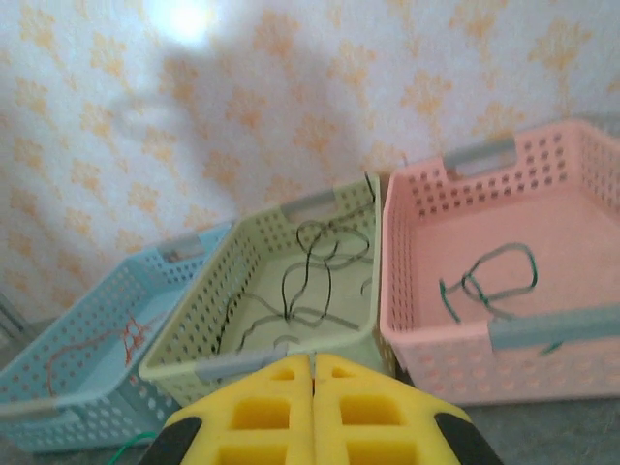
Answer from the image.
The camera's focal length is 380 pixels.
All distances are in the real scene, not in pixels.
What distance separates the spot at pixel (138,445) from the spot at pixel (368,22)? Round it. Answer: Approx. 49 centimetres
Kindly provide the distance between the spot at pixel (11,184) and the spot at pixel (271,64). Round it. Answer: Approx. 48 centimetres
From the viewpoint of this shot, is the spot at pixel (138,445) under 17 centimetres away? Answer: No
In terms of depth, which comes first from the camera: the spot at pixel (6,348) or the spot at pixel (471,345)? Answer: The spot at pixel (471,345)
